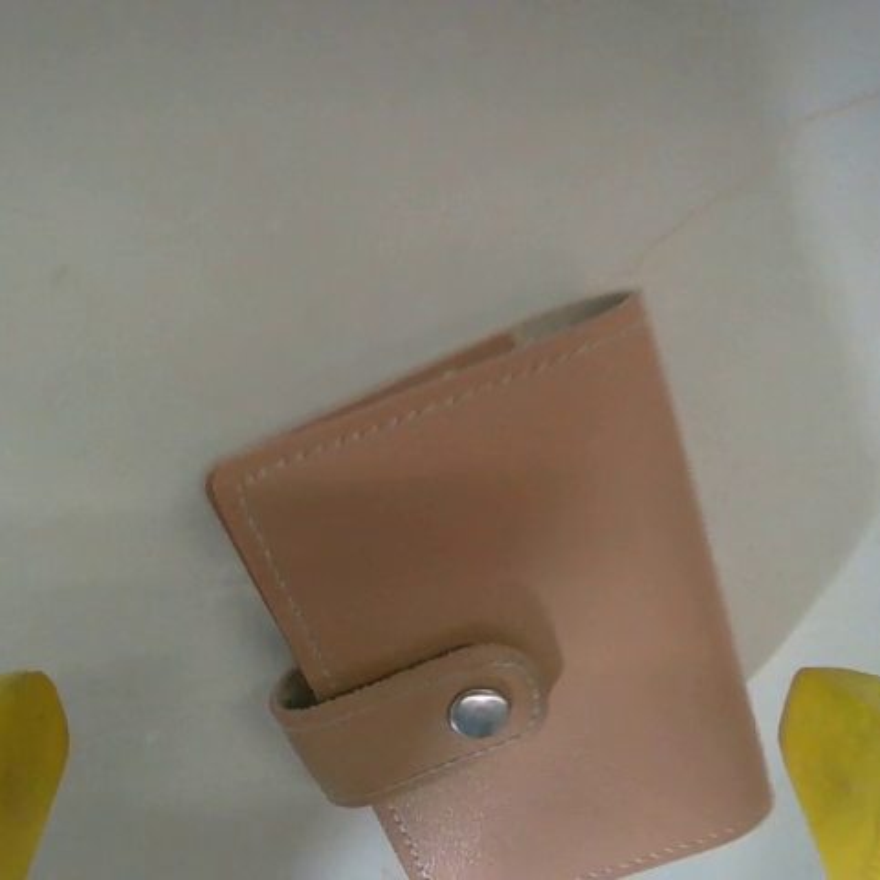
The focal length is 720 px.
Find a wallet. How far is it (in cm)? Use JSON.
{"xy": [472, 545], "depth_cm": 10.9}
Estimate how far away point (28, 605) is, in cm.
12.4
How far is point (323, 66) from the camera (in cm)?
10.9
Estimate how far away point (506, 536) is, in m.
0.11
